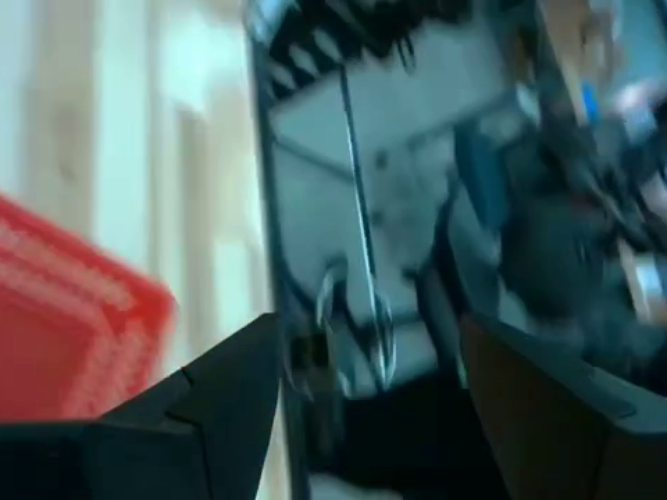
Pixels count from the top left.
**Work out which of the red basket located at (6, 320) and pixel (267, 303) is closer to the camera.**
The red basket located at (6, 320)

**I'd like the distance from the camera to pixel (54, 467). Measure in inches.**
About 1.4 inches

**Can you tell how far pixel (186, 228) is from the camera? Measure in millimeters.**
About 315 millimeters

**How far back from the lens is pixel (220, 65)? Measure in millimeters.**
About 395 millimeters

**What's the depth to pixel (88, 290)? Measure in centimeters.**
About 24.7 centimeters

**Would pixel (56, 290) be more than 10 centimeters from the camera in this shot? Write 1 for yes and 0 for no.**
1

